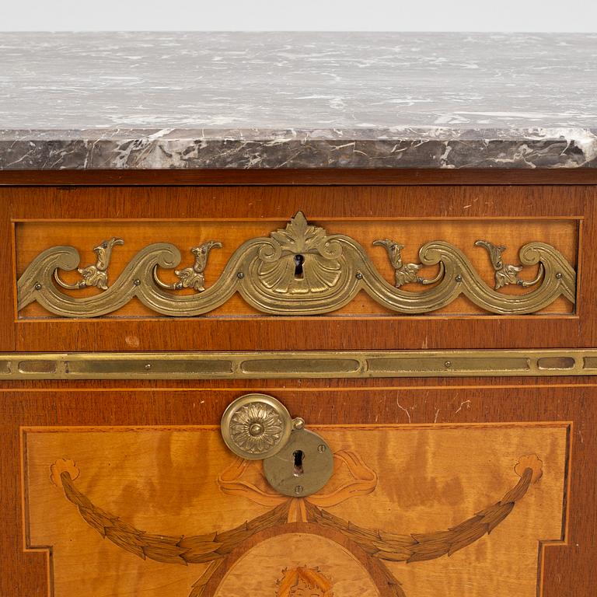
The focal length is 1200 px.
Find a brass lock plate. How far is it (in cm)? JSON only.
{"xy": [277, 444], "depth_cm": 82.4}
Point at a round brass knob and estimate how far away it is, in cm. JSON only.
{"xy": [256, 426], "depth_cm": 81.7}
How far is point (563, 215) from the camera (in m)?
0.801
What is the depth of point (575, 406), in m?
0.827
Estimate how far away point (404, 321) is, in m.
0.816
